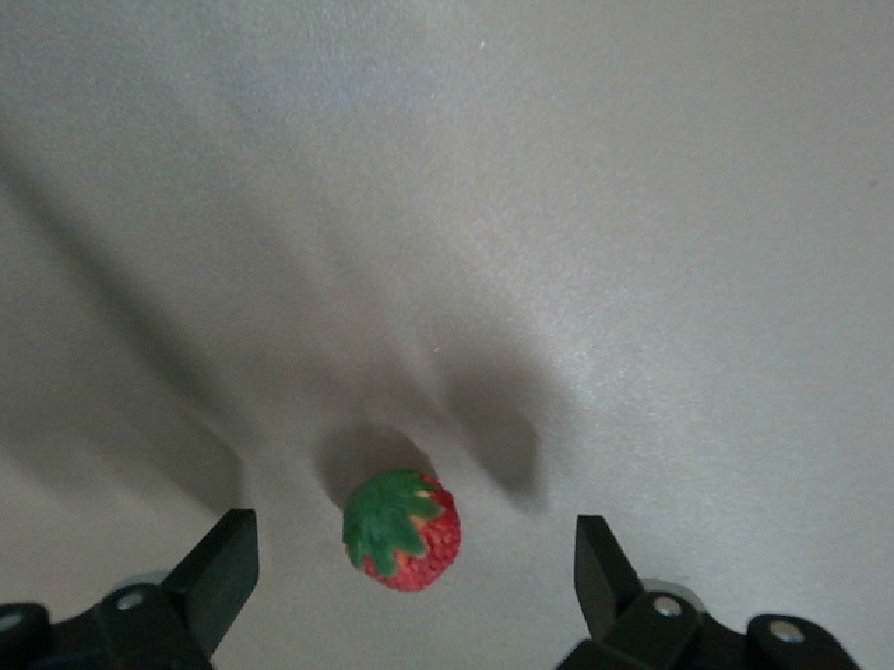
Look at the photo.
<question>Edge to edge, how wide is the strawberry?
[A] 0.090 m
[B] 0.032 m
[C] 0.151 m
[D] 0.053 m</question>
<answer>B</answer>
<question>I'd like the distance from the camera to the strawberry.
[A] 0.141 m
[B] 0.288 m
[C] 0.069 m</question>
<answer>A</answer>
